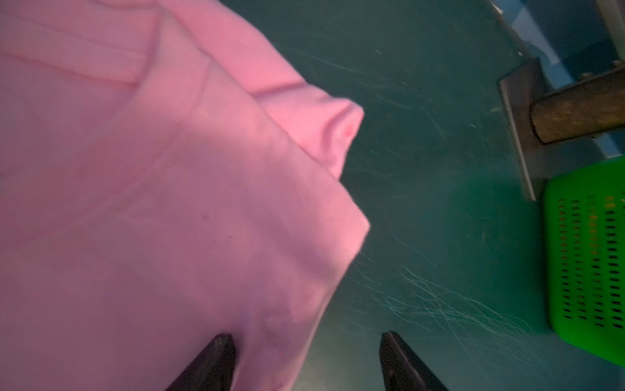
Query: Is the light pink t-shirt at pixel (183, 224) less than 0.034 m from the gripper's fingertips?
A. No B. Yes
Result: A.
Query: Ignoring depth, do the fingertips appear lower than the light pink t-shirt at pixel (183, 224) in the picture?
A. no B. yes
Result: B.
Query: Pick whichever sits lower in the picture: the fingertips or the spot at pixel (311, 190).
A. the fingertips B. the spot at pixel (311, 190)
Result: A.
